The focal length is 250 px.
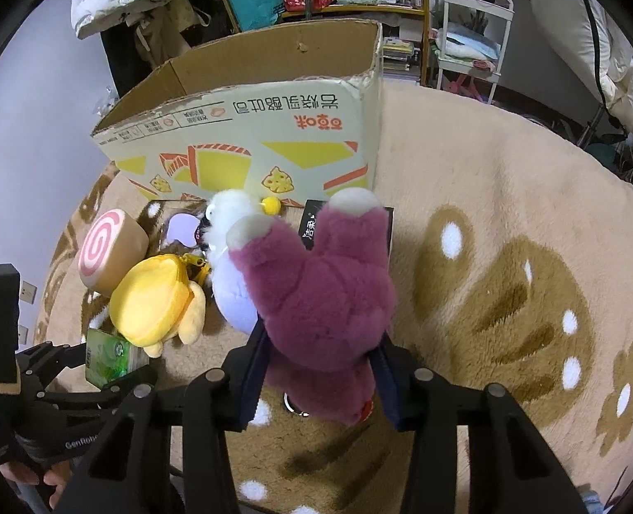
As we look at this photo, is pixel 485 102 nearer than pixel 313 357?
No

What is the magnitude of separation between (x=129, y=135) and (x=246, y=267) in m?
0.17

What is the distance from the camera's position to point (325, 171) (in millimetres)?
155

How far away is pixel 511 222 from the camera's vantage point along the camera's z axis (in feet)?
0.55

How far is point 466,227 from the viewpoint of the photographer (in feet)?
0.58

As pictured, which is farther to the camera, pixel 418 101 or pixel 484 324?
pixel 418 101

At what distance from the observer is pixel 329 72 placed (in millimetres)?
206

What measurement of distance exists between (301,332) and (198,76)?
1.013 ft

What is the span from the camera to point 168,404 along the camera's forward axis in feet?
0.20

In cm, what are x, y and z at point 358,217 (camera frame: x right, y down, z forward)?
(1.5, -1.4, 8.8)

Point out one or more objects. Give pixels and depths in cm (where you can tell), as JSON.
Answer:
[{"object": "green pack", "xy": [108, 355]}, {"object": "black packet", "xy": [310, 227]}, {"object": "yellow plush", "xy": [151, 301], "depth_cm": 14.9}, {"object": "roll cushion", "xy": [110, 252], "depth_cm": 16.8}, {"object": "magenta plush bear", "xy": [320, 297], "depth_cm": 8.7}, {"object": "box", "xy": [254, 128], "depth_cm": 13.0}]

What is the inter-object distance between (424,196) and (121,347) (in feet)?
0.93

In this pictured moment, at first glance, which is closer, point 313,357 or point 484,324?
point 313,357

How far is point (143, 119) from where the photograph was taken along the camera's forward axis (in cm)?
12.6

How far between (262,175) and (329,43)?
0.15 metres

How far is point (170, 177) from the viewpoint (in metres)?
0.19

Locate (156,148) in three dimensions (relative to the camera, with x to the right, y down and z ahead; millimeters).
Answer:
(-124, -84, 155)

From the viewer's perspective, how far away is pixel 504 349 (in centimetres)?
13.4
